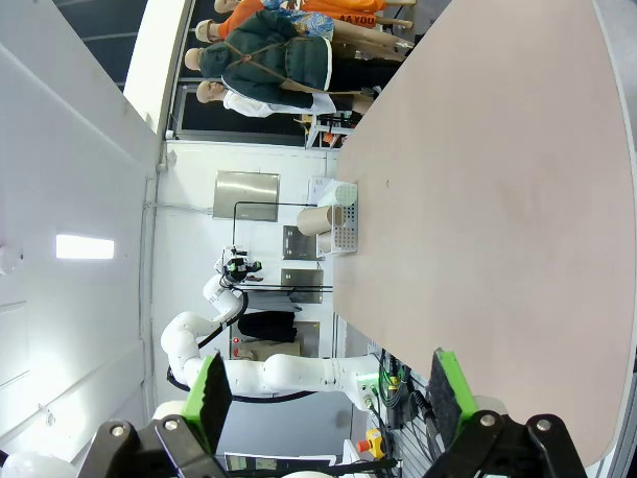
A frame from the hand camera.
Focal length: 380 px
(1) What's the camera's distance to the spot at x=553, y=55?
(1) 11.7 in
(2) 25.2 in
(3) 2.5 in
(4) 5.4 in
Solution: (1)
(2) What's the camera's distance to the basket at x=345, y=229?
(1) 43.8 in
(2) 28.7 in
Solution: (1)
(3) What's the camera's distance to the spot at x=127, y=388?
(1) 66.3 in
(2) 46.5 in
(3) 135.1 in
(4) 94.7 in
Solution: (3)
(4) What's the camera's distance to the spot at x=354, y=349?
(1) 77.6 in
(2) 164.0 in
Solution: (2)
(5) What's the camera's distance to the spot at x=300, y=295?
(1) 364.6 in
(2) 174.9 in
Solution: (2)
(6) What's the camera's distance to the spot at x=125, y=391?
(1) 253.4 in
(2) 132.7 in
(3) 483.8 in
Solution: (2)
